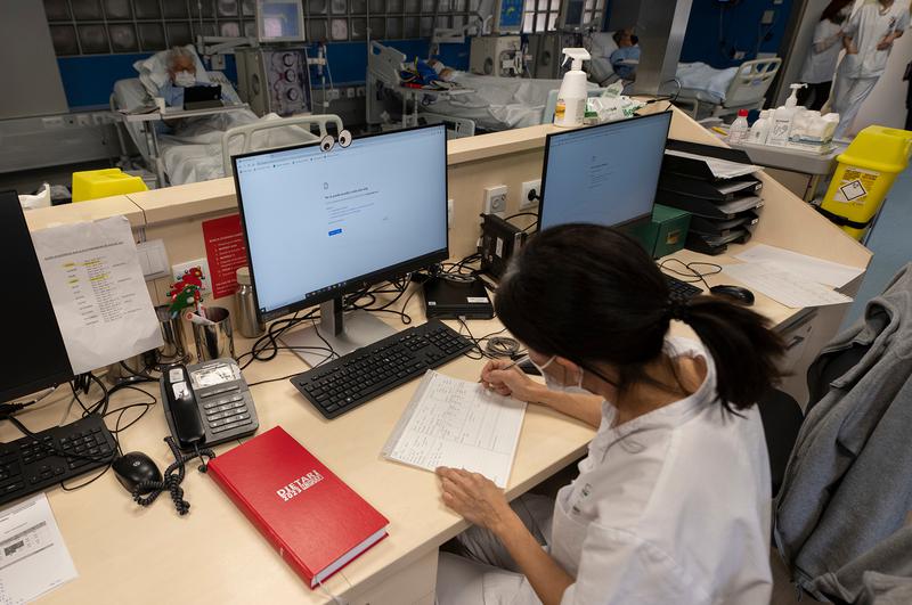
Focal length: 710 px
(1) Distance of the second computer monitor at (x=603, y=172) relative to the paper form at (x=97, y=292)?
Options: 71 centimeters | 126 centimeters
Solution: 126 centimeters
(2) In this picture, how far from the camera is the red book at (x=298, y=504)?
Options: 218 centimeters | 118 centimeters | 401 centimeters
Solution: 118 centimeters
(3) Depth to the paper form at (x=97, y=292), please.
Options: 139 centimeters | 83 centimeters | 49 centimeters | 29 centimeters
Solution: 139 centimeters
